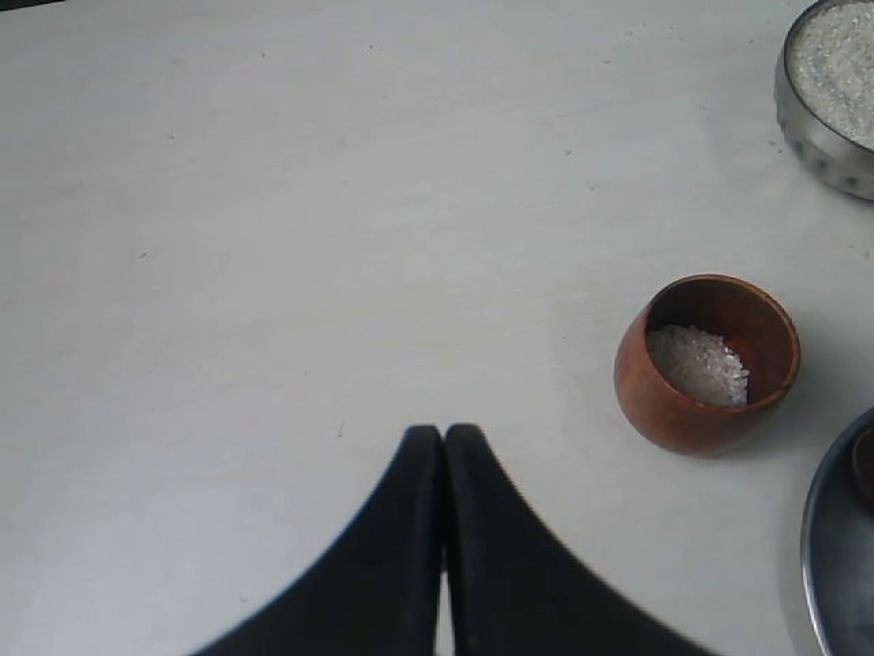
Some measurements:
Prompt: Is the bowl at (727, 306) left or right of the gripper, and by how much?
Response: Best guess: 14.0 cm to the right.

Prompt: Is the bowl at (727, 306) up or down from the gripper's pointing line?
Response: Go down.

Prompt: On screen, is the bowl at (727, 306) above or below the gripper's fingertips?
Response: In the picture, the bowl at (727, 306) is above the gripper's fingertips.

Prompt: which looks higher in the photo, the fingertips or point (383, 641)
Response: The fingertips are higher in the photo.

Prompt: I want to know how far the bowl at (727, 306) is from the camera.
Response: The bowl at (727, 306) sits about 32.9 cm away.

